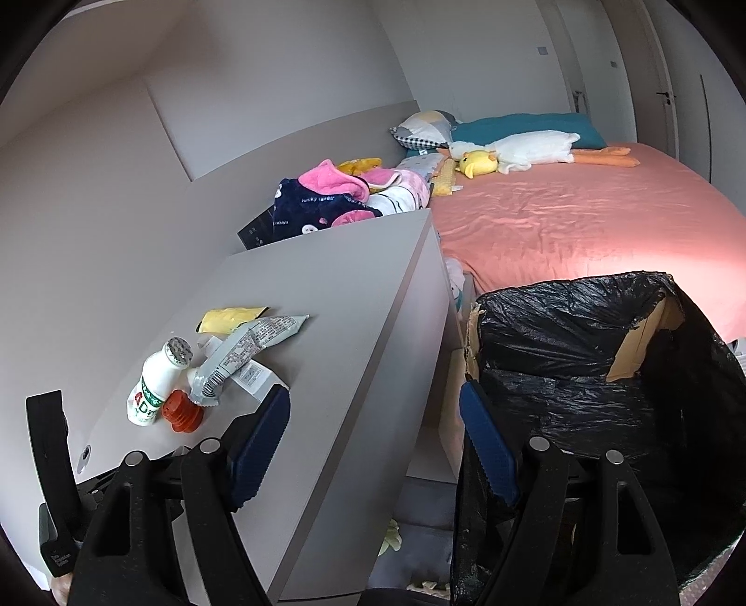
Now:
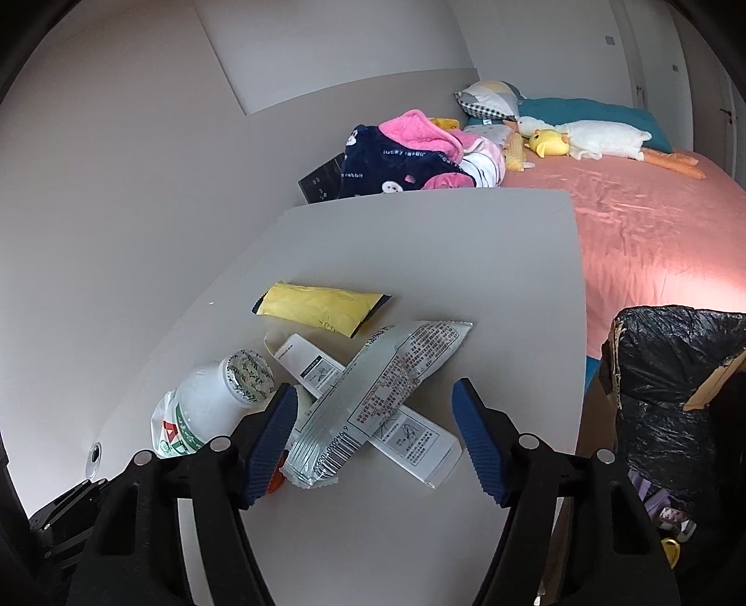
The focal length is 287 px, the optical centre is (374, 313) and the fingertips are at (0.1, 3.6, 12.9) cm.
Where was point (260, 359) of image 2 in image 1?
[185, 343]
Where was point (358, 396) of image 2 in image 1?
[226, 352]
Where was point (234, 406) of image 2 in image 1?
[173, 370]
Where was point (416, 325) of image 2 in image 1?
[266, 317]
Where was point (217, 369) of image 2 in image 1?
[163, 350]
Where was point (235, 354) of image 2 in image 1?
[170, 339]
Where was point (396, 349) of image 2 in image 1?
[249, 329]
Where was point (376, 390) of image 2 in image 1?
[234, 349]
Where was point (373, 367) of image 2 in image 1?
[235, 338]
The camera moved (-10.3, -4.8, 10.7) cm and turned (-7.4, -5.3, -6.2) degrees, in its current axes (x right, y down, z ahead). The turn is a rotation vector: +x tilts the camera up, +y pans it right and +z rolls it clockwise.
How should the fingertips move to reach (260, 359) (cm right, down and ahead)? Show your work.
Same point in image 1: (185, 343)
Lens distortion: large, but it has little effect on this depth
Corrected for the turn = (185, 343) rotated by (7.4, 5.3, 6.2) degrees = (221, 287)
Disparity in y = 287 − 359 = -72 px
Pixels from centre = 287 − 313 = -26 px
Depth = (focal length × move down − pixels from centre × move ahead) ÷ disparity = (287 × (-4.8) − (-26) × 10.7) ÷ (-72) = (-1377.6 − (-278.2)) ÷ (-72) = -1099.4 ÷ (-72) = 15.3 cm
Right of the camera ≈ -6.5 cm
Down from the camera ≈ 2.6 cm
Offset = (right, down, depth) − fingertips = (-6.5, 2.6, 15.3) − (0.1, 3.6, 12.9) = (-6.6, -1.0, 2.4) cm
Between the fingers? no
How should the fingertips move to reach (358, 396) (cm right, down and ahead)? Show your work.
Same point in image 1: (226, 352)
Lens distortion: too large to triangulate
Depth ≈ 13.2 cm
Right of the camera = (x − centre x) × depth ÷ focal length = (358 − 374) × 13.2 ÷ 287 = -0.7 cm
Down from the camera = (y − centre y) × depth ÷ focal length = (396 − 313) × 13.2 ÷ 287 = 3.8 cm
Offset = (right, down, depth) − fingertips = (-0.7, 3.8, 13.2) − (0.1, 3.6, 12.9) = (-0.8, 0.2, 0.3) cm
Between the fingers? yes
